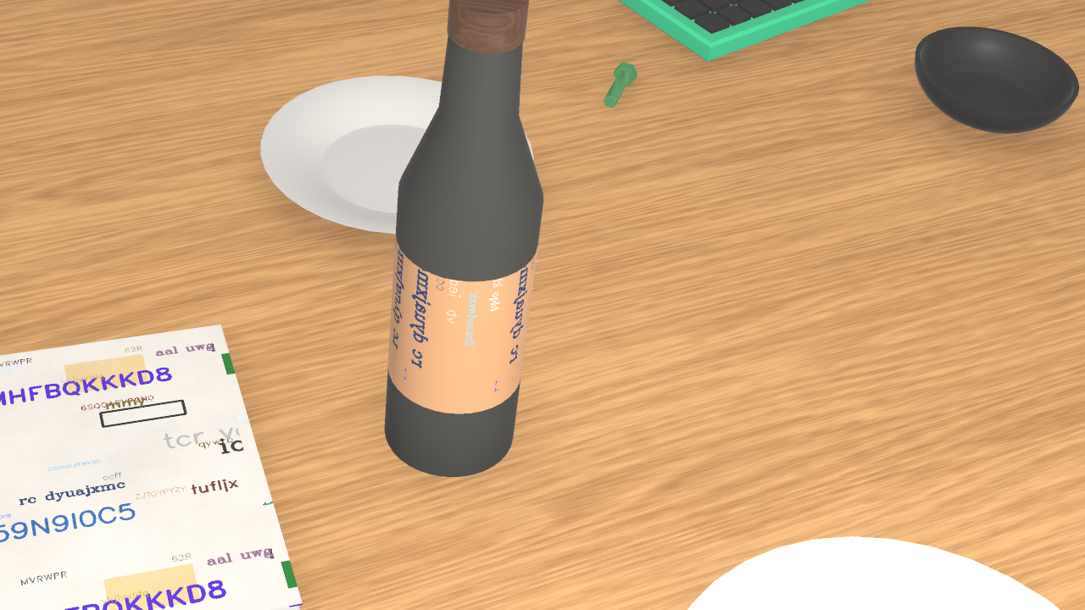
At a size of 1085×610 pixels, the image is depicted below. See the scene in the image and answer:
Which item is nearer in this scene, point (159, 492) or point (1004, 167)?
point (159, 492)

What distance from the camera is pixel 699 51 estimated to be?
40.93 inches

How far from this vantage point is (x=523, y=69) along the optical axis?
1012mm

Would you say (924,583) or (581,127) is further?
(581,127)

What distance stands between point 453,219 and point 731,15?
0.456 meters

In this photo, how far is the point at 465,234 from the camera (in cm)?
65.5

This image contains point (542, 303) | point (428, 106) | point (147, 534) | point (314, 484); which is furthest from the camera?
point (428, 106)

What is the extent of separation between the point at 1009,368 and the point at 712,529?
20.5cm

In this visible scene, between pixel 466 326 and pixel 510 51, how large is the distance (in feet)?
0.407

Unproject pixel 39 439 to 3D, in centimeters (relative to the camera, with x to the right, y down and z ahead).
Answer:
(-22.1, 5.9, 72.3)

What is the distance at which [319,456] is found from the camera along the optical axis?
746 millimetres

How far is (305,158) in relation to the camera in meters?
0.903

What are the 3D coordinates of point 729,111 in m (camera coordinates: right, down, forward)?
(0.113, -0.117, 0.999)

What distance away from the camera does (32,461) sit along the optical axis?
28.06 inches

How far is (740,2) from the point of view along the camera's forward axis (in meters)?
1.068

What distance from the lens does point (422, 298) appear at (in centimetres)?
68.2

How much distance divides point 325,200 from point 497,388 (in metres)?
0.203
